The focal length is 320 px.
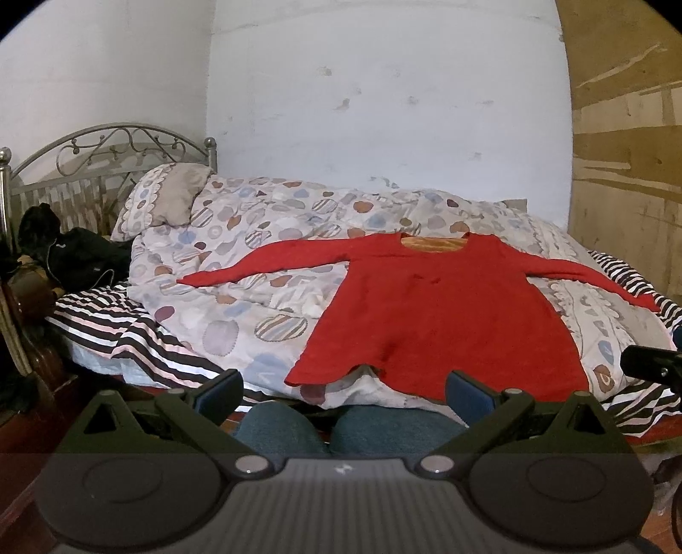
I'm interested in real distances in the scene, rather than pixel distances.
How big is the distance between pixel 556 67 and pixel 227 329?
86.48 inches

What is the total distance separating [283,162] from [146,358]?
1.697m

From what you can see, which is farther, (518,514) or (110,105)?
(110,105)

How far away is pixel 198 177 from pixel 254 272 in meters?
0.635

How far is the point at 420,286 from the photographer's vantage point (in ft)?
1.760

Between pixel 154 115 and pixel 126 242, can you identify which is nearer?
pixel 126 242

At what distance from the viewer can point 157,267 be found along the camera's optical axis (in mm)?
763

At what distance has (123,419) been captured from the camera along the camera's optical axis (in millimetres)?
66

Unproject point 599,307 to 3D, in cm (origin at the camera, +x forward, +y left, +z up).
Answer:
(43.6, -46.1, -2.0)

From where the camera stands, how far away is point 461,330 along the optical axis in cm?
42.0

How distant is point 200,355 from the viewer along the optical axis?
0.467 metres

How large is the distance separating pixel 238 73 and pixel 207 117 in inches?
15.42

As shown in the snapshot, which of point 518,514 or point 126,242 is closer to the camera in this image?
point 518,514

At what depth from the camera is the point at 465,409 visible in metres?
0.116

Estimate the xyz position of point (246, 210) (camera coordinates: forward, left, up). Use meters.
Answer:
(0.933, 0.309, 0.268)

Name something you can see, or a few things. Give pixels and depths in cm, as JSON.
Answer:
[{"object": "metal headboard", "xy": [107, 149], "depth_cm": 108.9}, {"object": "patterned quilt", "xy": [256, 298], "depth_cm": 57.0}, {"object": "striped sheet", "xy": [111, 324], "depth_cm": 55.3}]

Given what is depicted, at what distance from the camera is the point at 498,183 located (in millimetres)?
1607

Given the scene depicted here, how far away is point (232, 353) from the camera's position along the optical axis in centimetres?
45.1
